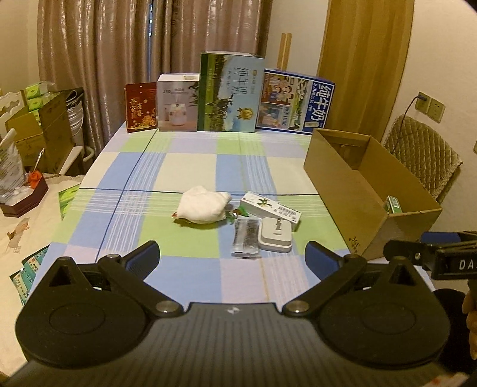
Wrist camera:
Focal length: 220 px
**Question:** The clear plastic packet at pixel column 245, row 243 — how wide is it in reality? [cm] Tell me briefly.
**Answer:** Something like 4.0 centimeters.

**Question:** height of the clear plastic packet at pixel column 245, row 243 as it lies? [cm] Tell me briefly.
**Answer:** It's 2.5 centimeters tall.

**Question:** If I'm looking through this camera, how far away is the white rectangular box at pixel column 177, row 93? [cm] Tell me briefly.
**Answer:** Its depth is about 64.8 centimeters.

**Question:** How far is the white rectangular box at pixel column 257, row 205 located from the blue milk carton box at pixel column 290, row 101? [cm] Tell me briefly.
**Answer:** Roughly 48.2 centimeters.

